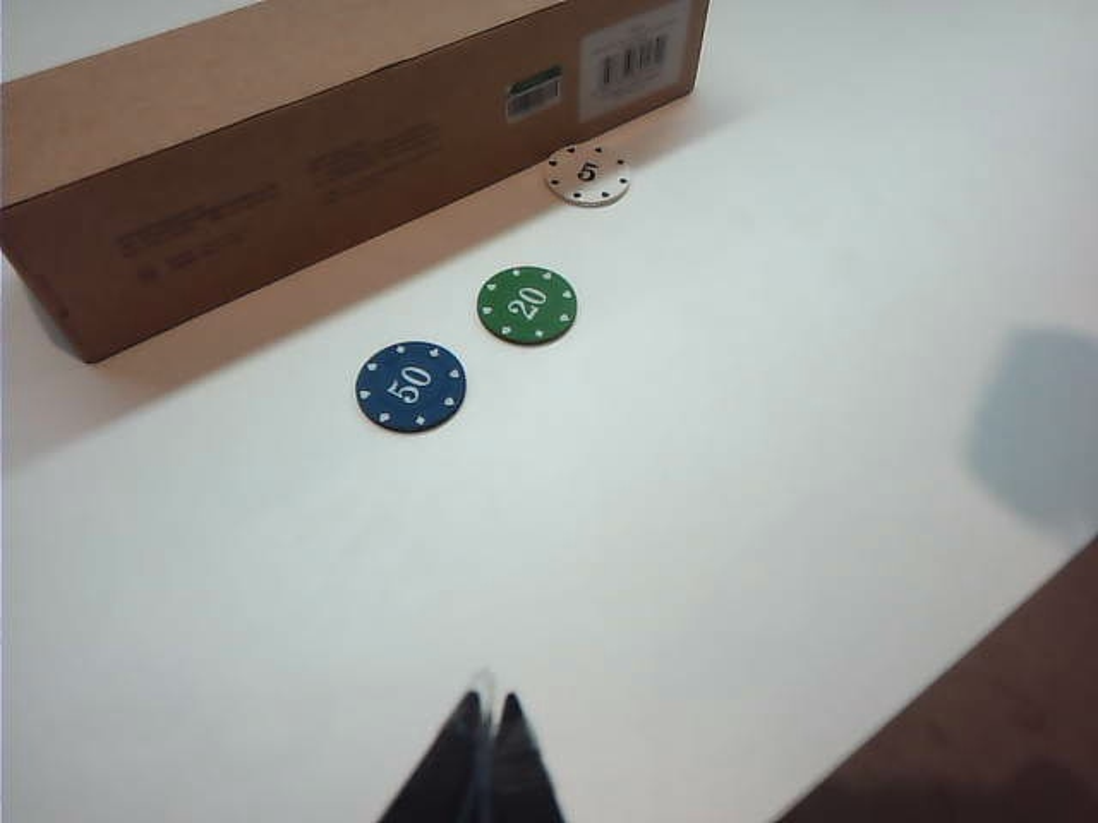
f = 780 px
- Work out how far the white chip at <587, 172> is from the camera's viewpoint. [millimeters] Roughly is fine.
- 341 millimetres.
- What's the grasp width for the blue chip at <409, 386> (millimeters)? Roughly is fine.
- 38 millimetres.
- I need the width of the green chip at <527, 304>. [millimeters] Roughly is fine.
- 38 millimetres.
- Tell me how far into the scene the blue chip at <409, 386> sits, measured from the camera. [millimeters] Roughly is fine.
- 273 millimetres.
- How far into the scene is the green chip at <527, 304>, counting from the camera (millimeters)? Roughly is fine.
- 297 millimetres.
